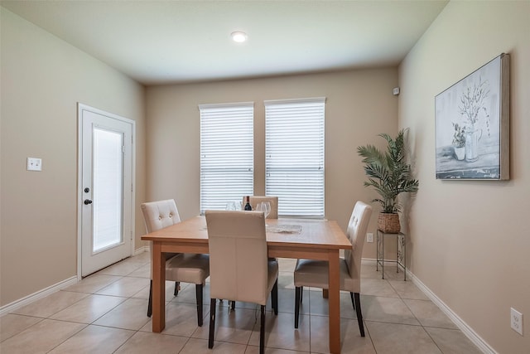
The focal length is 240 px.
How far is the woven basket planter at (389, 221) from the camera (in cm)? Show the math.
Endpoints: (377, 224), (400, 224)
Actual size ~ 26.6 cm
Size in pixels = 400 - 377 = 23 px
Distance from the camera = focal length * actual size / size in pixels = 240 * 26.6 / 23 = 277.6 cm
